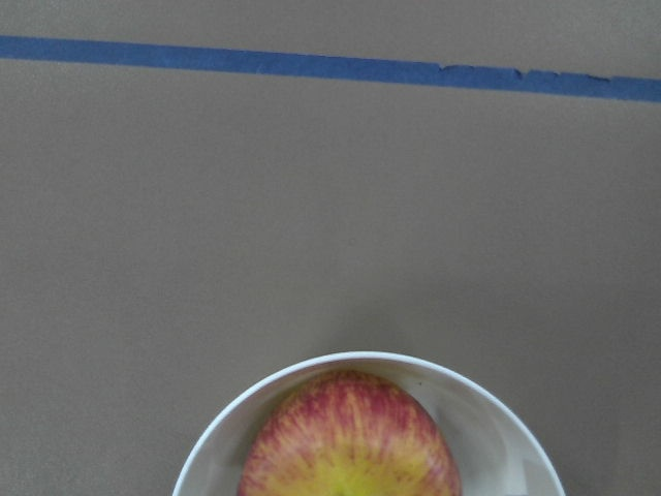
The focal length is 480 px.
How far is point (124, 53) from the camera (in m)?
0.200
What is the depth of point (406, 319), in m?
0.192
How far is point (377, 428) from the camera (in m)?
0.147
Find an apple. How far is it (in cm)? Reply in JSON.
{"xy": [349, 434], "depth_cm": 14.5}
